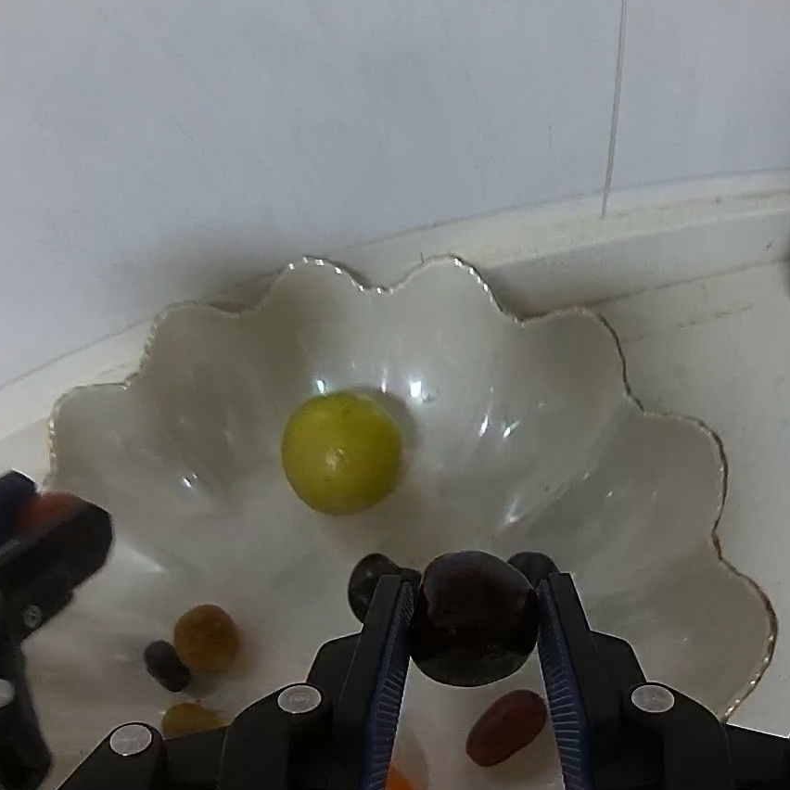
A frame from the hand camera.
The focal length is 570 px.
In the image, the yellow-green fruit seen at (338, 446) is, relative to the dark round plum seen at (473, 630), on the left.
With respect to the white scalloped bowl seen at (529, 446), the yellow-green fruit seen at (338, 446) is positioned to the left in the frame.
the depth move for the white scalloped bowl seen at (529, 446) to reach the dark round plum seen at (473, 630), relative to the camera, is closer
the on-screen vertical direction for getting the yellow-green fruit seen at (338, 446) to the dark round plum seen at (473, 630) is down
Along the image's vertical axis, the white scalloped bowl seen at (529, 446) is displaced from the dark round plum seen at (473, 630) in this direction: up.
toward the yellow-green fruit seen at (338, 446), the camera-relative depth direction for the dark round plum seen at (473, 630): farther
